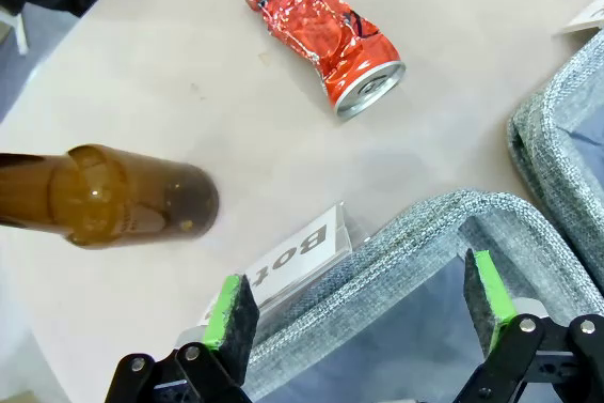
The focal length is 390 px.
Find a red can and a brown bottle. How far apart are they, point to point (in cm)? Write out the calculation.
Red can: at (359, 65), depth ≈ 20.9 cm
Brown bottle: at (98, 196), depth ≈ 15.2 cm
Difference across the image ≈ 13.9 cm
Depth difference = 20.9 − 15.2 = 5.7 cm
Straight-line distance = √(difference across the image² + depth difference²) = √(13.9² + 5.7²) = 15.0 cm
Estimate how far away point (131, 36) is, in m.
0.292
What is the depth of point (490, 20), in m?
0.246
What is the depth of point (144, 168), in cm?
18.6
